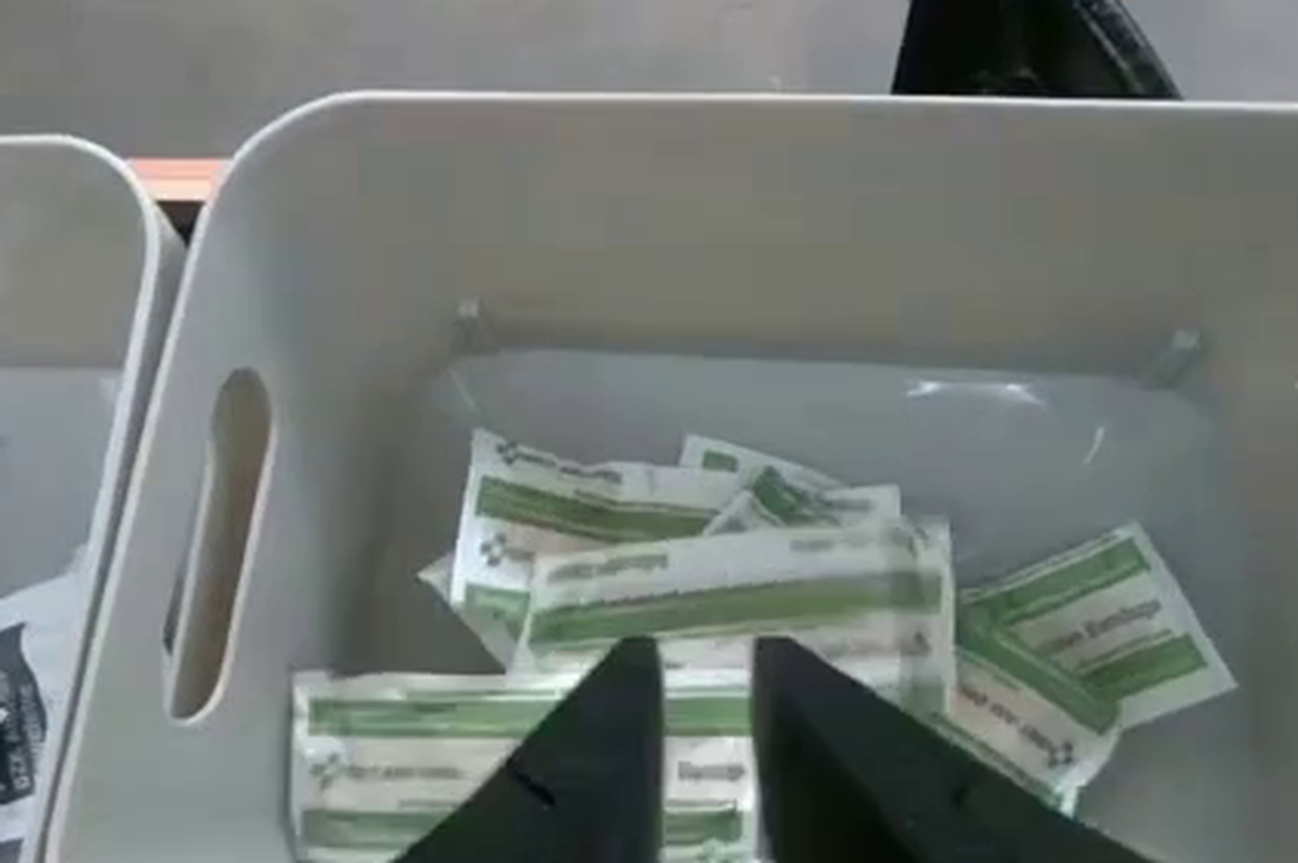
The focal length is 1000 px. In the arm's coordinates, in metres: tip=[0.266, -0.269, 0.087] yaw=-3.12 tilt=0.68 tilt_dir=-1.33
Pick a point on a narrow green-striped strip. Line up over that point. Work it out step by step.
Narrow green-striped strip: at (759, 608)
Where the gripper would land: (757, 731)
Gap right in the image ≈ 0.002 m
Gap up in the image ≈ 0.022 m
Image right, in the arm's axes = (cos(yaw), sin(yaw)) = (cos(-3.12), sin(-3.12)) = (-1.000, -0.022)
Image up, in the arm's axes = (-sin(yaw), cos(yaw)) = (0.022, -1.000)
Move = gap right · image right + gap up · image up = 0.002 · (-1.000, -0.022) + 0.022 · (0.022, -1.000) = (-0.002, -0.022) m
Target = tip + move = (0.266, -0.269) + (-0.002, -0.022) = (0.264, -0.291) m
Distance to move = √((-0.002)² + (-0.022)²) = 0.022 m
Lined up before the move (within 0.02 m)? 0.022 ≥ 0.02, so no
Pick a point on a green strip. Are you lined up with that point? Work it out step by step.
Green strip: at (1040, 596)
Where the gripper would land: (757, 731)
Gap right in the image ≈ 0.056 m
Gap up in the image ≈ 0.026 m
Image right, in the arm's axes = (cos(yaw), sin(yaw)) = (cos(-3.12), sin(-3.12)) = (-1.000, -0.022)
Image up, in the arm's axes = (-sin(yaw), cos(yaw)) = (0.022, -1.000)
Move = gap right · image right + gap up · image up = 0.056 · (-1.000, -0.022) + 0.026 · (0.022, -1.000) = (-0.055, -0.027) m
Target = tip + move = (0.266, -0.269) + (-0.055, -0.027) = (0.211, -0.296) m
Distance to move = √((-0.055)² + (-0.027)²) = 0.061 m
Lined up (within 0.02 m)? 0.061 ≥ 0.02, so no
